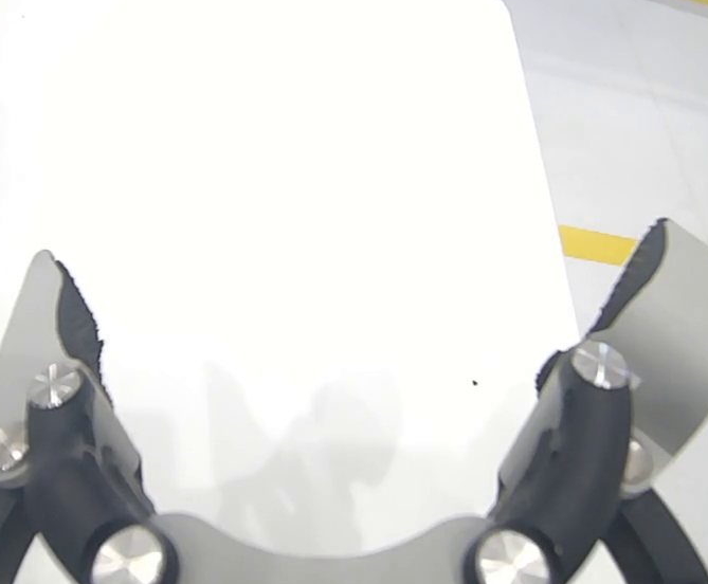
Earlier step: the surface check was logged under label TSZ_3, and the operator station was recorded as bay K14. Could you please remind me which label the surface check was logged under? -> The surface check was logged under label TSZ_3.
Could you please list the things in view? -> Gripper fingers, white surface, yellow floor stripe, small dark speck
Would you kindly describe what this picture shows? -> A robot gripper with two open fingers is held over a mostly bare white surface, with a pale floor and a yellow stripe visible to the right.
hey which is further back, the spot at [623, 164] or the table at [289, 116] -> the spot at [623, 164]
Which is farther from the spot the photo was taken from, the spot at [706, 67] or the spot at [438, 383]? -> the spot at [706, 67]
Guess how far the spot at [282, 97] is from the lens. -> 288 millimetres
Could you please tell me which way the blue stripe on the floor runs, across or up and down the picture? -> It runs roughly across, but it's yellow, not blue.
